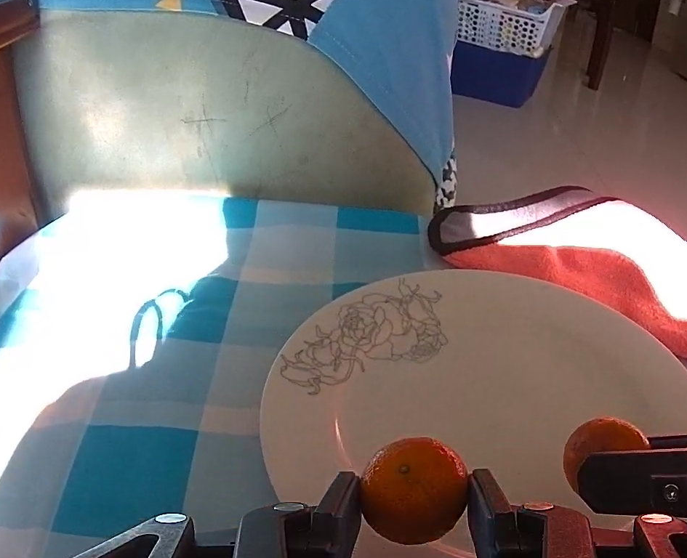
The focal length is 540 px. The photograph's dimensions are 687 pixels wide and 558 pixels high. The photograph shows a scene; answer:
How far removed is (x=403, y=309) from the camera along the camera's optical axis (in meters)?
0.275

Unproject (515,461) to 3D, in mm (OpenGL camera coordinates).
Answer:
(69, -73, -203)

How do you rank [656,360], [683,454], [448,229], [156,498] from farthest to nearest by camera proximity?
[448,229] > [656,360] > [156,498] > [683,454]

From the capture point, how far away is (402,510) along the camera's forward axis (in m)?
0.129

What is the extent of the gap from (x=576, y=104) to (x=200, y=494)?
197.0 centimetres

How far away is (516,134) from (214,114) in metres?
1.303

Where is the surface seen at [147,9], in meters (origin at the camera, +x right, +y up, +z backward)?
(-0.132, 0.179, -0.311)

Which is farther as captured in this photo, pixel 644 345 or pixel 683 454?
pixel 644 345

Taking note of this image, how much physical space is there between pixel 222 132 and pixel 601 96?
205.7 centimetres

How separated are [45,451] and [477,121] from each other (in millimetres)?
1531

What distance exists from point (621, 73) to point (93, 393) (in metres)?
2.854

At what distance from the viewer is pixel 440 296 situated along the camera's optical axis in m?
0.284

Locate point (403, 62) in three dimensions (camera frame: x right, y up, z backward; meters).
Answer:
(0.035, 0.140, -0.328)

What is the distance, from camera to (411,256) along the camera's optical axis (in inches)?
13.43

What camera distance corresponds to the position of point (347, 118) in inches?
13.89

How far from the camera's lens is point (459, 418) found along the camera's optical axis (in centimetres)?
22.3

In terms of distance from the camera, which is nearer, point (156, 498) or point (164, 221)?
point (156, 498)

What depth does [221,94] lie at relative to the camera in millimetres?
347

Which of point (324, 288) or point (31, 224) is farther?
point (31, 224)

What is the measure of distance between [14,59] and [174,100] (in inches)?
5.29

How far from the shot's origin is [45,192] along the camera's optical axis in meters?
0.388

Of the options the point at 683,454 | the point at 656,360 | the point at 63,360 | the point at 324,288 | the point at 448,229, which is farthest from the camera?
the point at 448,229

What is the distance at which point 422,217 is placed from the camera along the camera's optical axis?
0.376 m
